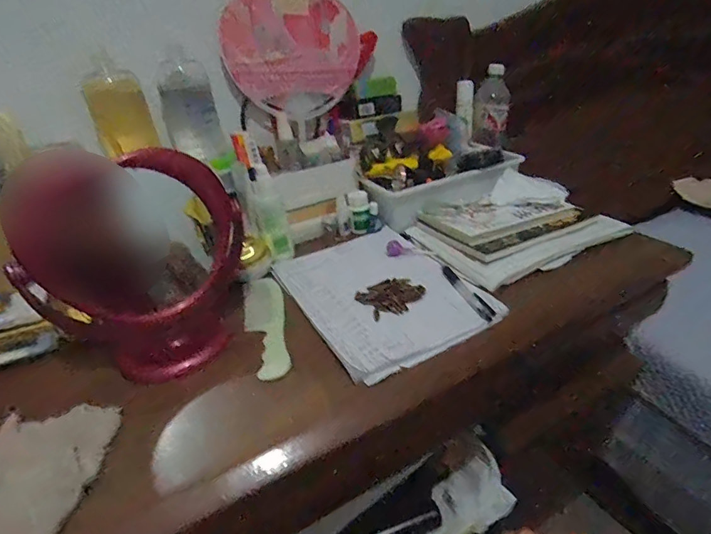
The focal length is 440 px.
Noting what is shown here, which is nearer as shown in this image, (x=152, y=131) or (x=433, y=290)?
(x=433, y=290)

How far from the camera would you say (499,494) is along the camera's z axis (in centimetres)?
64.9

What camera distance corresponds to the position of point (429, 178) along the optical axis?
740 millimetres

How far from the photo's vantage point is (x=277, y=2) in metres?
0.700

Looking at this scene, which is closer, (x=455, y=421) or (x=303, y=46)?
(x=455, y=421)

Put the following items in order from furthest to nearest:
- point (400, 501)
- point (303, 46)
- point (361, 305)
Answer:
1. point (303, 46)
2. point (400, 501)
3. point (361, 305)

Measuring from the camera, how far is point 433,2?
80.3cm

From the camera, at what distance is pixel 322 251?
71.2 cm

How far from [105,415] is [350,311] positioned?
27.8 centimetres

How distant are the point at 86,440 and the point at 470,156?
706 millimetres

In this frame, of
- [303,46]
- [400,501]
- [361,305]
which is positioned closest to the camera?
[361,305]

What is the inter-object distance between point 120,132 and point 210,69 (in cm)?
16.2

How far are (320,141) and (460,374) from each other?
0.436 m

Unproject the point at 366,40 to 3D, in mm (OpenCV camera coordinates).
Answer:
(22, -397, 774)

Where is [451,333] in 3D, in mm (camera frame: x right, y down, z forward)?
(112, 77, 502)

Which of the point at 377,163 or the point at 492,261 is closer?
the point at 492,261

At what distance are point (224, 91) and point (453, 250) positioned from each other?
17.30 inches

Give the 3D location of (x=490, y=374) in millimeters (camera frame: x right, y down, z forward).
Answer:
(206, 164, 654)

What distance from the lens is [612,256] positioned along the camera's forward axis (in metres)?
0.627

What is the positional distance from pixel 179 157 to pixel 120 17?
259 millimetres

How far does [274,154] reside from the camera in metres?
0.750

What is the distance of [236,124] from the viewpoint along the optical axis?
74.3cm

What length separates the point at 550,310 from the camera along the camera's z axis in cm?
60.7
